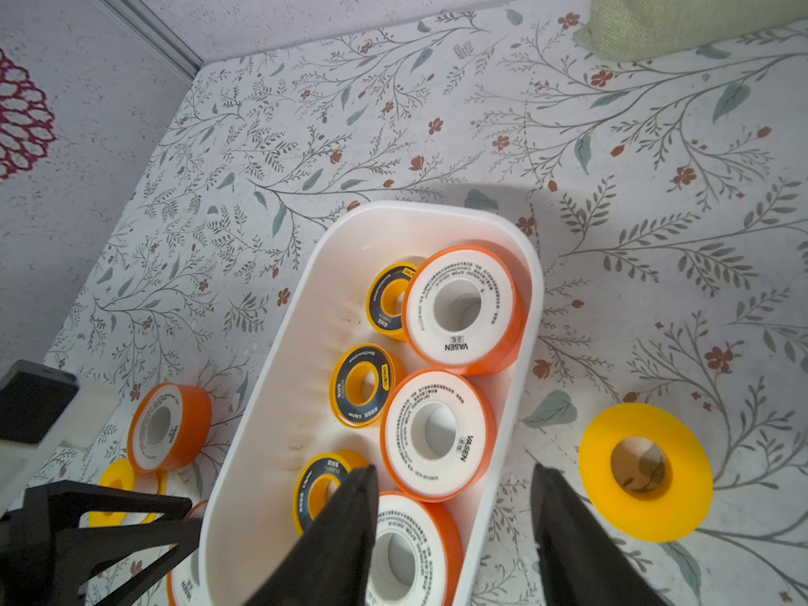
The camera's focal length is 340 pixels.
Towing the plain yellow spool located at (657, 516) and the orange spool located at (172, 417) away from the lens together, is the plain yellow spool located at (657, 516) the trailing one?
Answer: yes
Is it accurate to tell a viewer of this photo that the orange spool located at (172, 417) sits on the left side of the plain yellow spool located at (657, 516)?
Answer: yes
Seen from the reverse side of a transparent slide of this photo, which side of the orange spool located at (172, 417) is the plain yellow spool located at (657, 516) on: right or left?
Answer: left
Suppose a lens blur is added that grows stronger with distance from the camera. Which of the orange spool located at (172, 417) or the plain yellow spool located at (657, 516) would be less blurred?
Answer: the plain yellow spool
